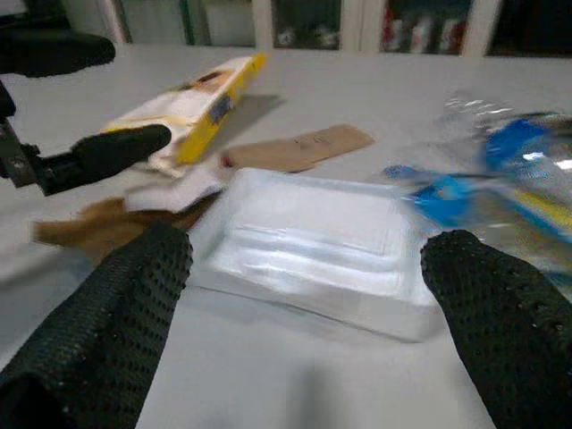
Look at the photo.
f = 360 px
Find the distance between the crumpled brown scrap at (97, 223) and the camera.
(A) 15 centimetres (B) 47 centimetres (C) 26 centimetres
(C)
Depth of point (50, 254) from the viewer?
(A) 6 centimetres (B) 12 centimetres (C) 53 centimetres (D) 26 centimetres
(D)
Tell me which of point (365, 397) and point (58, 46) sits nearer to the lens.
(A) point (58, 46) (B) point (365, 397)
(B)
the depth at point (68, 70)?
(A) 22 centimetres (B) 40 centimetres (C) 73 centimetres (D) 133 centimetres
(A)
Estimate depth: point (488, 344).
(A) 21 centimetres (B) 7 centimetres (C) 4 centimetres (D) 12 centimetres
(B)
